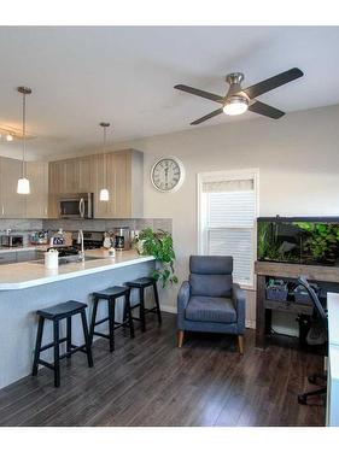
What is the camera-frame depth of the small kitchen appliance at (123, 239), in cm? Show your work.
Edge pixels: (122, 227), (122, 250)
Actual size parallel to the image plane ≈ 35.5 cm
Size in the image = 250 - 227 = 23 px
Focal length ≈ 290 px
Distance from the camera = focal length · actual size / size in the image = 290 · 35.5 / 23 = 447.6 cm
